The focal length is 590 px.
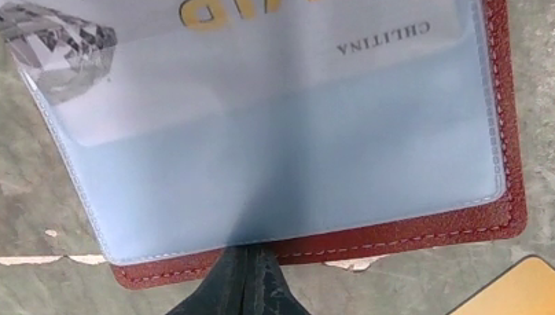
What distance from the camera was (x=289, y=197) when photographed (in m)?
0.131

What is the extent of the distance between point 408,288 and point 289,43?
74 millimetres

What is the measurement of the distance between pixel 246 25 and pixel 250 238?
0.160ft

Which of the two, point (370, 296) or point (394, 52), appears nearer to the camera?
point (394, 52)

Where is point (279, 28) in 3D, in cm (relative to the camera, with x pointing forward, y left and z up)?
(11.7, 0.0, 2.5)

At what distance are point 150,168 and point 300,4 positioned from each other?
49mm

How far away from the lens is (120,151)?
132 millimetres

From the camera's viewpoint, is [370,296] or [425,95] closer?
[425,95]

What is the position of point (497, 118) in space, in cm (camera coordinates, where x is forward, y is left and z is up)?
(12.3, -4.6, 0.8)

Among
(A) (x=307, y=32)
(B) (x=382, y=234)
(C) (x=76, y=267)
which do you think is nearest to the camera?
(A) (x=307, y=32)

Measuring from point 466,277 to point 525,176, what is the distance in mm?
31

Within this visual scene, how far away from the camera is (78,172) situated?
5.36 inches

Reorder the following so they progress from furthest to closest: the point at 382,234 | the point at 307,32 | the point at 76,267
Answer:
the point at 76,267, the point at 382,234, the point at 307,32

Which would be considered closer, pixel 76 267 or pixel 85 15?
pixel 85 15

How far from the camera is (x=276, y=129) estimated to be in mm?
125

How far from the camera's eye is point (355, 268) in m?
0.152

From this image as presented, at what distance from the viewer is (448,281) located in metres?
0.151

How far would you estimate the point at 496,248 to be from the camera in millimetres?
145

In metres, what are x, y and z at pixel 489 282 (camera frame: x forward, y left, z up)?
(0.149, -0.054, -0.032)

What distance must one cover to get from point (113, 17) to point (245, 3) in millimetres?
26

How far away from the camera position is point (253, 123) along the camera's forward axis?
12.5 centimetres

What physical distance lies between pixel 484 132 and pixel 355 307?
2.42 inches

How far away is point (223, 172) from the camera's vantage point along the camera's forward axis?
5.14 inches
